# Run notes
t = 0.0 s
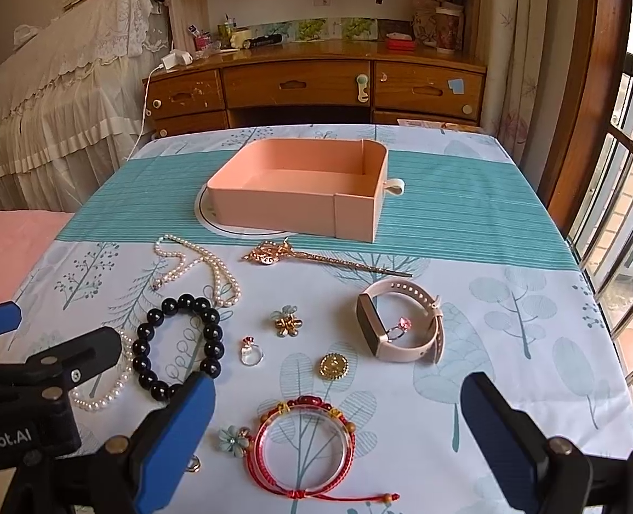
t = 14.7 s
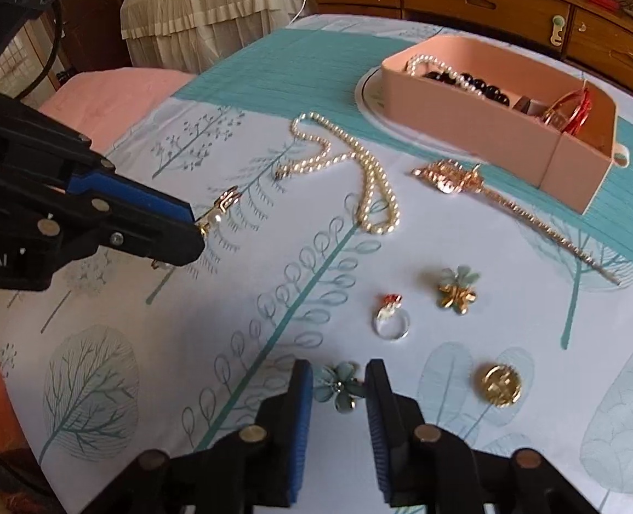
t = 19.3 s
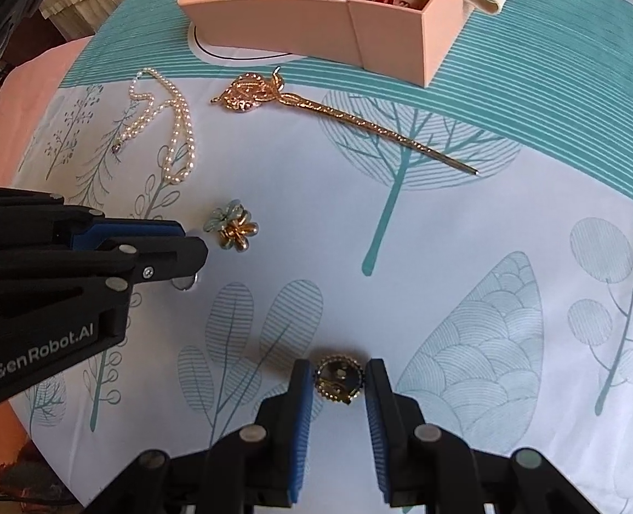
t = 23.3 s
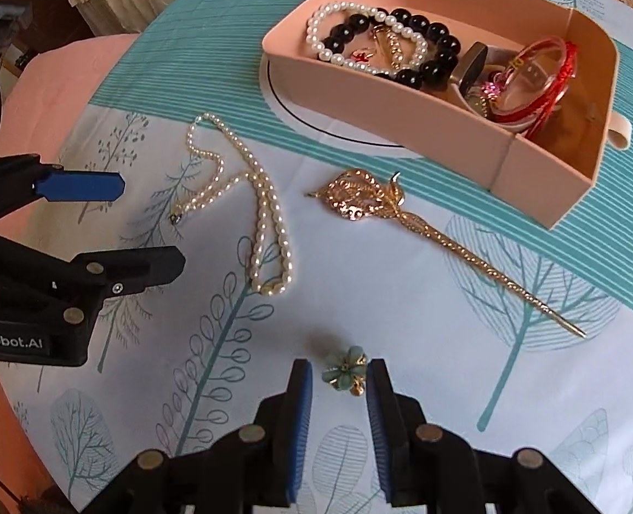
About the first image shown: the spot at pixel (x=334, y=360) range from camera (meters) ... 0.220
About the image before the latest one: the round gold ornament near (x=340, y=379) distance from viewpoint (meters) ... 0.126
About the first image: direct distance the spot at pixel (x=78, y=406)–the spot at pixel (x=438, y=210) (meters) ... 0.397
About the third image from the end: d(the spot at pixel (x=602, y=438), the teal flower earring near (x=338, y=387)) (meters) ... 0.136
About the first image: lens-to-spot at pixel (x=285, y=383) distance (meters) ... 0.213
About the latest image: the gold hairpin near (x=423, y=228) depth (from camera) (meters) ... 0.146
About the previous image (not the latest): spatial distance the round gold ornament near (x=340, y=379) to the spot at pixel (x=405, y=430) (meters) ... 0.049
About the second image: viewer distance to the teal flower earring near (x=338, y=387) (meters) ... 0.141
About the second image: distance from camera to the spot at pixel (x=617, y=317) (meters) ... 0.129
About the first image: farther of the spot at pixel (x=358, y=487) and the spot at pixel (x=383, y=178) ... spot at pixel (x=383, y=178)
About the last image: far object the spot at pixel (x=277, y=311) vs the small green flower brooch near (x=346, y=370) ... spot at pixel (x=277, y=311)
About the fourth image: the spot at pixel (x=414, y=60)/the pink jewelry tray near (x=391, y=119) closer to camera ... pink jewelry tray near (x=391, y=119)
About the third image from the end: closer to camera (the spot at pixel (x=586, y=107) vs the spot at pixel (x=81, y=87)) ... spot at pixel (x=586, y=107)
